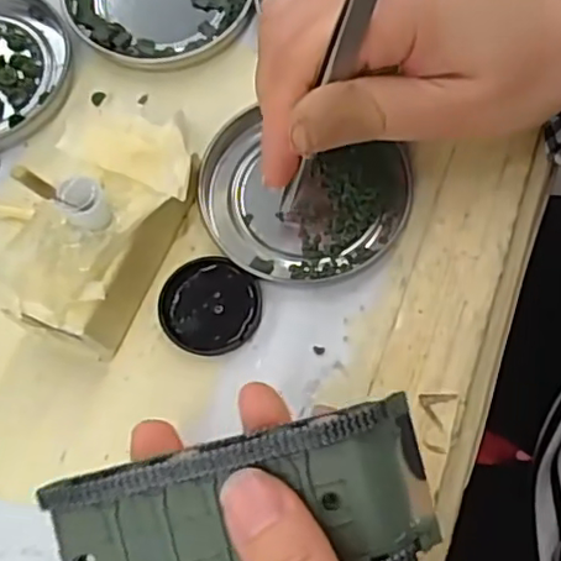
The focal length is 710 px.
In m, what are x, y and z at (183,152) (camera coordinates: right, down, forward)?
(-0.032, -0.044, 0.252)

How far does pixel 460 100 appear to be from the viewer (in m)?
0.224

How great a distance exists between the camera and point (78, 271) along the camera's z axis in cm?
24.0

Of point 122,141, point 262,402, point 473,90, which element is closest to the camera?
point 262,402

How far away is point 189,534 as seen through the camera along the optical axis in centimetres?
18.9

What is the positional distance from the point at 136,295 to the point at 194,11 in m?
0.131

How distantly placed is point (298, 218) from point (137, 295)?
0.066 m

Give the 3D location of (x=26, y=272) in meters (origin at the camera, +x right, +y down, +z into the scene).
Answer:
(-0.079, -0.003, 0.242)

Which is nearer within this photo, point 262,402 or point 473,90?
point 262,402

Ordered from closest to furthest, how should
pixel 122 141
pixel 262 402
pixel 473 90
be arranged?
1. pixel 262 402
2. pixel 473 90
3. pixel 122 141

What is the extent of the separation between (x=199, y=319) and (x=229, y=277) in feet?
0.062

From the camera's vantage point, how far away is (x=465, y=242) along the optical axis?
0.869 feet

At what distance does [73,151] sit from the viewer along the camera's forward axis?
0.847ft

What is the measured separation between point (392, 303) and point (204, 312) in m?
0.069

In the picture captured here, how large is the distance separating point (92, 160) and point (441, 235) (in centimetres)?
12.9

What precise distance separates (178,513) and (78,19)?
0.221 m

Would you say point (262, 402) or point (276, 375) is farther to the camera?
point (276, 375)

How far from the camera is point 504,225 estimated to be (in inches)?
10.46

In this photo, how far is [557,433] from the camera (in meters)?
0.382

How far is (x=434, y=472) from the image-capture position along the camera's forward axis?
240 mm

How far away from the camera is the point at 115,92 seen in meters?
0.303

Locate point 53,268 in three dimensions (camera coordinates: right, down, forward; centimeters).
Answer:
(-7.1, -0.4, 24.1)
